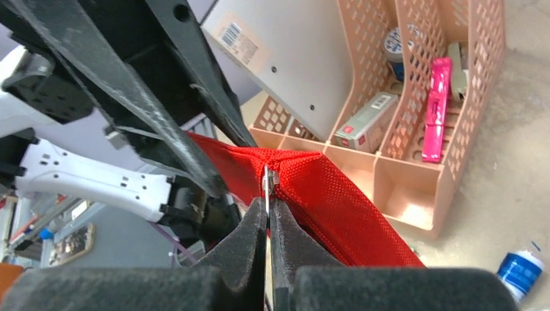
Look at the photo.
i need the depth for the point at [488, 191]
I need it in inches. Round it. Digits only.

18

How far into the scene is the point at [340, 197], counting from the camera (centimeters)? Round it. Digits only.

15

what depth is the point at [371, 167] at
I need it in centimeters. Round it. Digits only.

51

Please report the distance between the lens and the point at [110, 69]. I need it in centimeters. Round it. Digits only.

16

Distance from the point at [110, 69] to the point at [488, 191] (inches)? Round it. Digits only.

18

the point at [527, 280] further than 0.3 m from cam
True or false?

true

